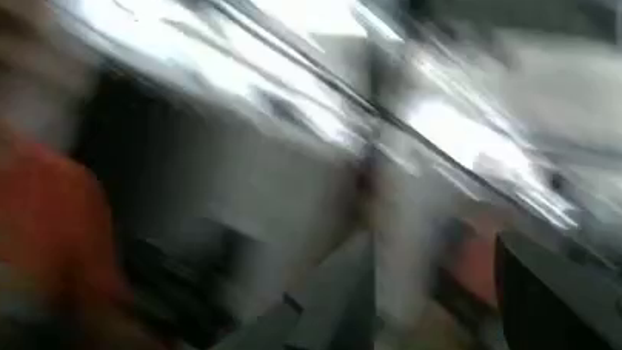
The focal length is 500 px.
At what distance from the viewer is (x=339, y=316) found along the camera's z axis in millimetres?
69

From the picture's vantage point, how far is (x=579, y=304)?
68 millimetres

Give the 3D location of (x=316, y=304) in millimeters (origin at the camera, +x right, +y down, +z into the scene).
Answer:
(1, 18, 72)

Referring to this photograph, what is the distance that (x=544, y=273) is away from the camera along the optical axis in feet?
0.259

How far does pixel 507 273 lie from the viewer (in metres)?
0.090

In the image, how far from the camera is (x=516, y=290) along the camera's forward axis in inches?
3.37

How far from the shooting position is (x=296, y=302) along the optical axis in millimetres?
73

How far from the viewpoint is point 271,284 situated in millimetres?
2970

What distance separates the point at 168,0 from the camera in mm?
2919

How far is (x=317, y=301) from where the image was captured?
0.073m
